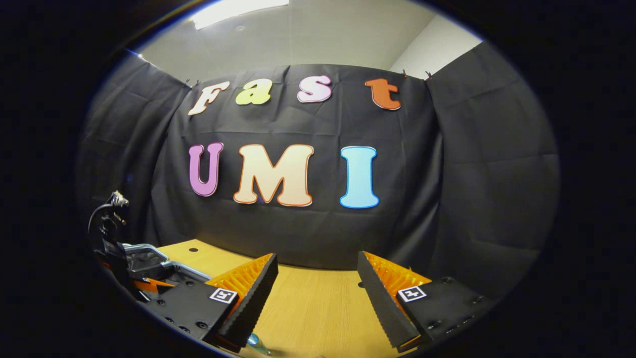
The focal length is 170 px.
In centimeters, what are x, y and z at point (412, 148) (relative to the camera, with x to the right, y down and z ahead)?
(46.0, -16.9, 67.9)

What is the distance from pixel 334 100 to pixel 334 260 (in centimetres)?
90.9

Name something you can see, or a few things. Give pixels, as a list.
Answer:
- suitcase [147, 255]

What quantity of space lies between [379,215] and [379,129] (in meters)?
0.464

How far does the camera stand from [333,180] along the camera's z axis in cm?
71.2

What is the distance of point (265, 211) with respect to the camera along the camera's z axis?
0.701 meters

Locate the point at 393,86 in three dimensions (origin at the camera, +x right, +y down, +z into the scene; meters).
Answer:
(0.452, -0.636, 0.749)

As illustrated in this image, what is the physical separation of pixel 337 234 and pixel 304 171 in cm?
35.3

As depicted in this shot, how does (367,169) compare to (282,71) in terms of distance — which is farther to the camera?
(282,71)

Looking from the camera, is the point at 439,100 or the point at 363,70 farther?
the point at 363,70

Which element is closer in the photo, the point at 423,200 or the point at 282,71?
the point at 423,200

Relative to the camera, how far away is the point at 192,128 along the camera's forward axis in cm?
75.6

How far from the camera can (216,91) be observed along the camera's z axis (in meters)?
0.809

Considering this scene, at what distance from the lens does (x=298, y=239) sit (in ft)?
2.234

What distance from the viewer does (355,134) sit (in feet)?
2.410

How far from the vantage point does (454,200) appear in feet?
1.780

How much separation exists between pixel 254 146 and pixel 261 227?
1.444ft

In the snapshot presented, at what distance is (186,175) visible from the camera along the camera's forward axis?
0.722m
